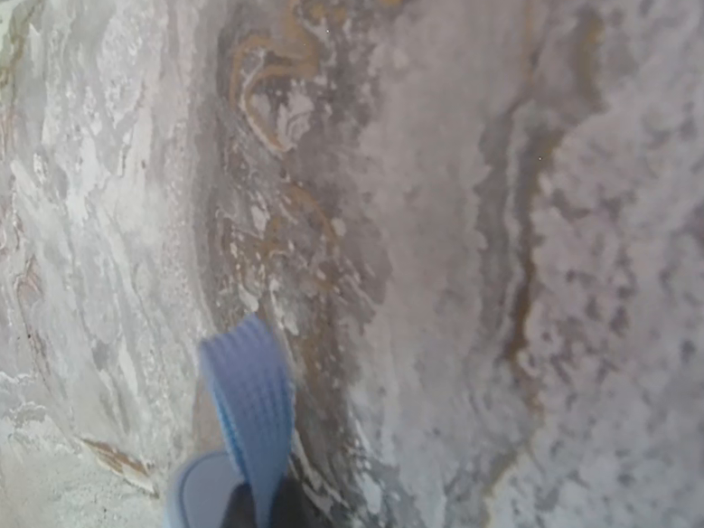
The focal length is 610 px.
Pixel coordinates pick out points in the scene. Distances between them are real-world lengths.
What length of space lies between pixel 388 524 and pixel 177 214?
76mm

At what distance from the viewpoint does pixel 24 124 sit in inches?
6.79

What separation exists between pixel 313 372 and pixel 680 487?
0.209 ft

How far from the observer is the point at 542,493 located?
107 millimetres

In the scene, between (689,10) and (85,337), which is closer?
(689,10)

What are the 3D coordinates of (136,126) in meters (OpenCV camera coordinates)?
(-0.052, -0.031, 0.137)

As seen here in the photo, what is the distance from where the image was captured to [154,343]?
17.0cm

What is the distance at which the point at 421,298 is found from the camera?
4.16 inches

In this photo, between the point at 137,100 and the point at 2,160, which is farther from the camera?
the point at 2,160

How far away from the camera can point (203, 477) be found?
13.7 cm

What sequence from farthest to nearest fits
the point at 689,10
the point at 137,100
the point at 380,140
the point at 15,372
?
the point at 15,372 → the point at 137,100 → the point at 380,140 → the point at 689,10

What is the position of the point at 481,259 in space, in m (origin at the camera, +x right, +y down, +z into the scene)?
(0.018, -0.001, 0.096)

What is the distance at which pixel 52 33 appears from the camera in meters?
0.145

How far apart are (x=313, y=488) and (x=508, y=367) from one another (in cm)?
6.5

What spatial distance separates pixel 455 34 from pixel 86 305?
153 millimetres

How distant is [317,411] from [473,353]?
0.043 m

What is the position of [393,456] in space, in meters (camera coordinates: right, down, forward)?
(0.007, 0.033, 0.125)

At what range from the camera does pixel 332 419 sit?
0.435ft

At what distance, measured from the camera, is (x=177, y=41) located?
0.384 ft

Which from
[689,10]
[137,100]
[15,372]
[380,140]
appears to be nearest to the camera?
[689,10]

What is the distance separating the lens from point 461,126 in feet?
0.292

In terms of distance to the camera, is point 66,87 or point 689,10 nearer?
point 689,10

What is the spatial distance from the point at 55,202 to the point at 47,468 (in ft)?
0.509
